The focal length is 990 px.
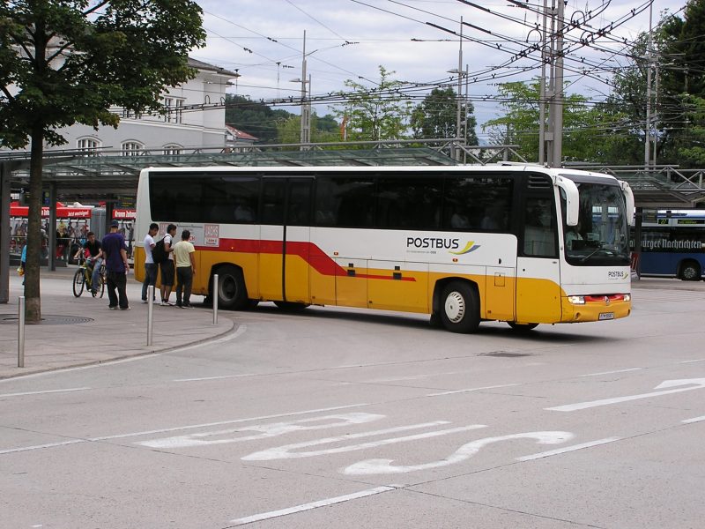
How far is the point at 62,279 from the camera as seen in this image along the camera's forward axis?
40219 millimetres

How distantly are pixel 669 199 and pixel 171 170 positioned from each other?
2580cm

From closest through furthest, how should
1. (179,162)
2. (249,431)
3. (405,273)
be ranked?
(249,431), (405,273), (179,162)

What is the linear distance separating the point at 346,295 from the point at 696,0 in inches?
1796

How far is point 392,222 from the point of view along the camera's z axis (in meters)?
21.2

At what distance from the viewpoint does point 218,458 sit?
25.0 ft

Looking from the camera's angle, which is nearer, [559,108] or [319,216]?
[319,216]

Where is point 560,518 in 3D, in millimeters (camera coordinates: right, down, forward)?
(1254, 1530, 5945)

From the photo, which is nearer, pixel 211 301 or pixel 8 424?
pixel 8 424

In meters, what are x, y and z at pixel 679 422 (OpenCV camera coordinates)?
(3.14, 1.52, 9.48)

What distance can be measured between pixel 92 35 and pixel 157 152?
53.6m

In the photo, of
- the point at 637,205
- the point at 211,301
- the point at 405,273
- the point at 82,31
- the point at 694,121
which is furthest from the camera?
the point at 694,121

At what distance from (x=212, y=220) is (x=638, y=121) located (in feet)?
149

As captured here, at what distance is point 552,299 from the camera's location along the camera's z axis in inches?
724

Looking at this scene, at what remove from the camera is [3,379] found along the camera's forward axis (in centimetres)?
1243

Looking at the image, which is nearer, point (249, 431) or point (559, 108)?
point (249, 431)

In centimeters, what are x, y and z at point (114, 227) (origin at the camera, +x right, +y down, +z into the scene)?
(-558, -86, 2314)

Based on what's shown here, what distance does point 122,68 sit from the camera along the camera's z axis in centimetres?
1870

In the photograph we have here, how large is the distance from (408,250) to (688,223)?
108 ft

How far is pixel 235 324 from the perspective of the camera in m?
21.2

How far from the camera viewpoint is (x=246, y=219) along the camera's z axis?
2395 centimetres

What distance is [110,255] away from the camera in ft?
73.8

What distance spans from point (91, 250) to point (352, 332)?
37.6ft
